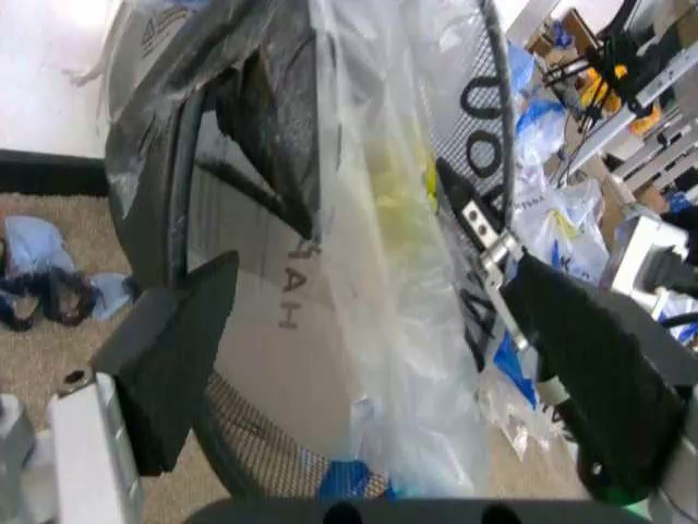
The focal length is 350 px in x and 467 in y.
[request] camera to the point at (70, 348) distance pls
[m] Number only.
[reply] 0.395
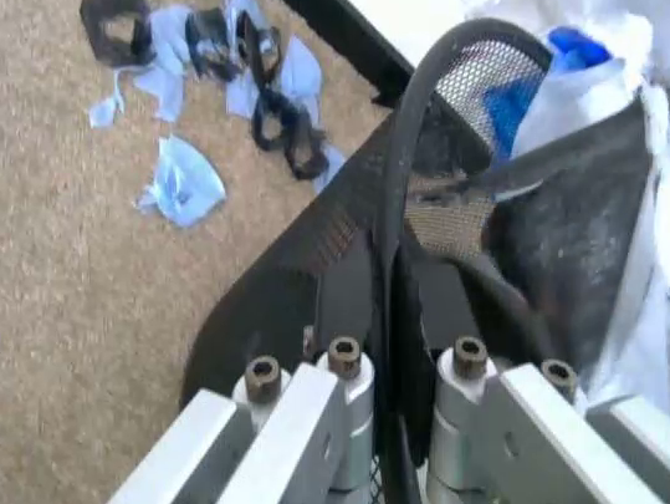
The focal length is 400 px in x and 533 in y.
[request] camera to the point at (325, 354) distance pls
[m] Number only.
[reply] 0.092
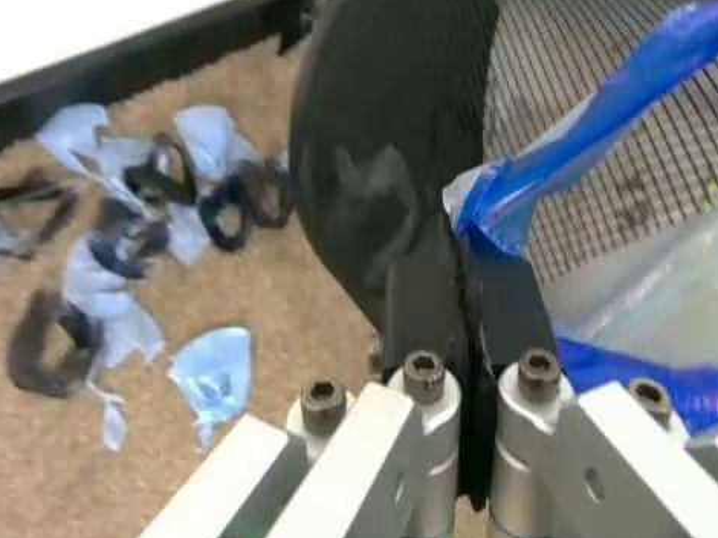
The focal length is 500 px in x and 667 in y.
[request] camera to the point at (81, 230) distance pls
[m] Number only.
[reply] 0.410
